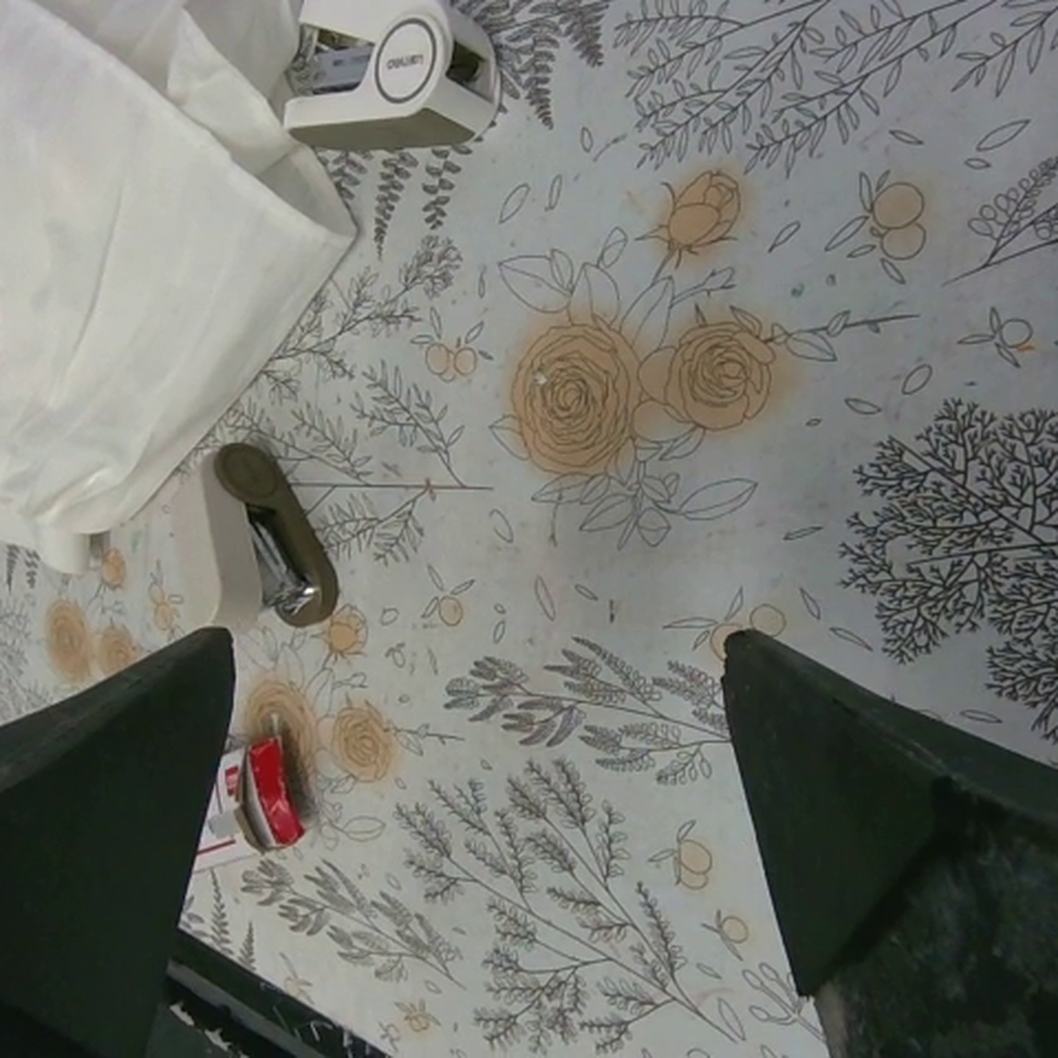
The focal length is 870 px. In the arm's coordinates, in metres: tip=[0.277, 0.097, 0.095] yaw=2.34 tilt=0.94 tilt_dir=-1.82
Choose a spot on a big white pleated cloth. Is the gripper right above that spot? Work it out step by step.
Big white pleated cloth: pixel (56, 230)
Going straight down, the gripper lands at: (686, 578)
Error right in the picture: about -0.219 m
Error up in the picture: about 0.109 m
Picture right, in the arm's axes = (cos(yaw), sin(yaw)) = (cos(2.34), sin(2.34)) = (-0.696, 0.718)
Picture up, in the arm's axes = (-sin(yaw), cos(yaw)) = (-0.718, -0.696)
Move = error right * picture right + error up * picture up = -0.219 * (-0.696, 0.718) + 0.109 * (-0.718, -0.696) = (0.074, -0.233) m
New position = tip + move = (0.277, 0.097) + (0.074, -0.233) = (0.351, -0.136) m
Distance to move = sqrt(0.074^2 + (-0.233)^2) = 0.244 m
Lined up (within 0.02 m)? 0.244 >= 0.02, so no
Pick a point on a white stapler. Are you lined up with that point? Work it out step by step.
White stapler: pixel (402, 71)
Going straight down, the gripper lands at: (686, 578)
Error right in the picture: about -0.069 m
Error up in the picture: about 0.131 m
Picture right, in the arm's axes = (cos(yaw), sin(yaw)) = (cos(2.34), sin(2.34)) = (-0.696, 0.718)
Picture up, in the arm's axes = (-sin(yaw), cos(yaw)) = (-0.718, -0.696)
Move = error right * picture right + error up * picture up = -0.069 * (-0.696, 0.718) + 0.131 * (-0.718, -0.696) = (-0.046, -0.141) m
New position = tip + move = (0.277, 0.097) + (-0.046, -0.141) = (0.231, -0.044) m
Distance to move = sqrt((-0.046)^2 + (-0.141)^2) = 0.148 m
Lined up (within 0.02 m)? 0.148 >= 0.02, so no
